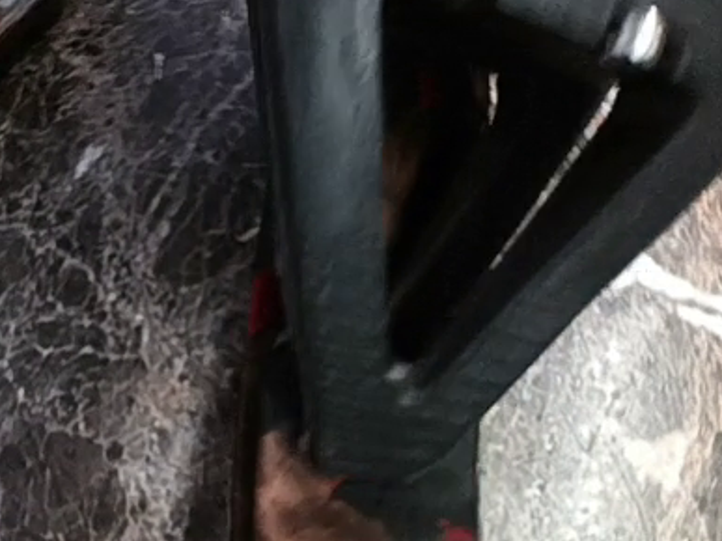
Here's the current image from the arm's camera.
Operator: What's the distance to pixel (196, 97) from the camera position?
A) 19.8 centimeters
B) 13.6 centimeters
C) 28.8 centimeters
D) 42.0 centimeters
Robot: B)
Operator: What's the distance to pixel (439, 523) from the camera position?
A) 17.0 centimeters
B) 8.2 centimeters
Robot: B)
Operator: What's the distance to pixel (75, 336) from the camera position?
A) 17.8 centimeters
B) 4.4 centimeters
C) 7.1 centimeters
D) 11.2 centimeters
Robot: D)
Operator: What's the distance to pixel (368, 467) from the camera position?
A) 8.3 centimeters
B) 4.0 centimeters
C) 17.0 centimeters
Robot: A)
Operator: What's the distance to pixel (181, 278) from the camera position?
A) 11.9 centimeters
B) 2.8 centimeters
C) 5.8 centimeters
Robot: A)
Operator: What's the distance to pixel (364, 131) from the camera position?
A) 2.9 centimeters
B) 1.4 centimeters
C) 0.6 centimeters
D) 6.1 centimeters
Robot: D)
